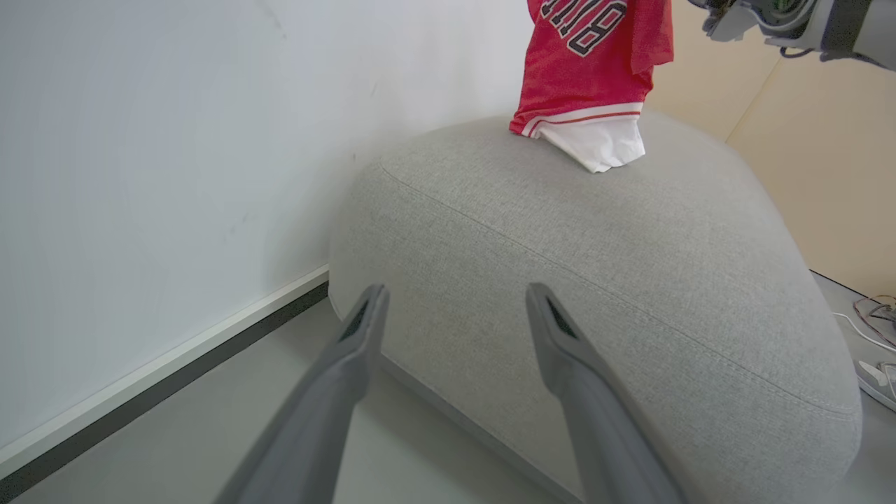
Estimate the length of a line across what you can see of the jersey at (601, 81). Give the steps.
True span: about 14.3 cm
Endpoints: (523, 70), (651, 89)
Apparent span = sqrt((651 - 523)^2 + (89 - 70)^2) = 129 px
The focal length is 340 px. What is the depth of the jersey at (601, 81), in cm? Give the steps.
Depth = focal length * true span / apparent span = 340 * 14.3 / 129 = 37.7 cm
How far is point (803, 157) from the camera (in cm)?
107.6
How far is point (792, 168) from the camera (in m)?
1.088
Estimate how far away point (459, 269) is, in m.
0.331
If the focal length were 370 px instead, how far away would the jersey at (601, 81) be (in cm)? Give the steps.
Depth = focal length * true span / apparent span = 370 * 14.3 / 129 = 41.0 cm
